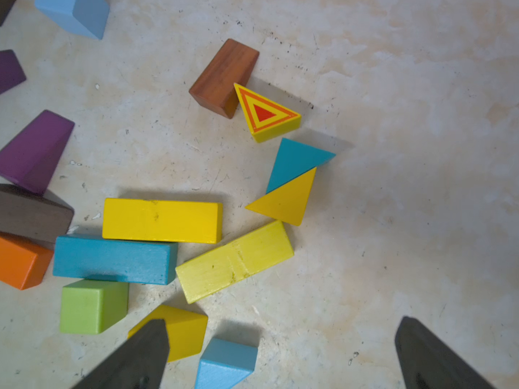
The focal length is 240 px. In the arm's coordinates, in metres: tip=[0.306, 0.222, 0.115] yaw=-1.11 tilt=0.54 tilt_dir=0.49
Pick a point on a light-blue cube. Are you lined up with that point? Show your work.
Light-blue cube: at (69, 0)
Where the gripper would land: (288, 263)
Error right in the image ≈ -0.163 m
Error up in the image ≈ 0.184 m
Image right, in the arm's axes = (cos(yaw), sin(yaw)) = (cos(-1.11), sin(-1.11)) = (0.445, -0.896)
Image up, in the arm's axes = (-sin(yaw), cos(yaw)) = (0.896, 0.445)
Move = error right × image right + error up × image up = -0.163 × (0.445, -0.896) + 0.184 × (0.896, 0.445) = (0.092, 0.228) m
New position = tip + move = (0.306, 0.222) + (0.092, 0.228) = (0.398, 0.450) m
Length of the move = √(0.092² + 0.228²) = 0.246 m
Lined up (within 0.02 m)? 0.246 ≥ 0.02, so no
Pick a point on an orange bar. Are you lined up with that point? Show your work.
Orange bar: at (13, 260)
Where the gripper would land: (288, 263)
Error right in the image ≈ -0.213 m
Error up in the image ≈ 0.003 m
Image right, in the arm's axes = (cos(yaw), sin(yaw)) = (cos(-1.11), sin(-1.11)) = (0.445, -0.896)
Image up, in the arm's axes = (-sin(yaw), cos(yaw)) = (0.896, 0.445)
Move = error right × image right + error up × image up = -0.213 × (0.445, -0.896) + 0.003 × (0.896, 0.445) = (-0.092, 0.192) m
New position = tip + move = (0.306, 0.222) + (-0.092, 0.192) = (0.214, 0.414) m
Length of the move = √((-0.092)² + 0.192²) = 0.213 m
Lined up (within 0.02 m)? 0.213 ≥ 0.02, so no
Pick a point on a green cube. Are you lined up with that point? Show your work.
Green cube: at (92, 301)
Where the gripper would land: (288, 263)
Error right in the image ≈ -0.137 m
Error up in the image ≈ -0.020 m
Image right, in the arm's axes = (cos(yaw), sin(yaw)) = (cos(-1.11), sin(-1.11)) = (0.445, -0.896)
Image up, in the arm's axes = (-sin(yaw), cos(yaw)) = (0.896, 0.445)
Move = error right × image right + error up × image up = -0.137 × (0.445, -0.896) + (-0.020) × (0.896, 0.445) = (-0.079, 0.114) m
New position = tip + move = (0.306, 0.222) + (-0.079, 0.114) = (0.227, 0.336) m
Length of the move = √((-0.079)² + 0.114²) = 0.139 m
Lined up (within 0.02 m)? 0.139 ≥ 0.02, so no
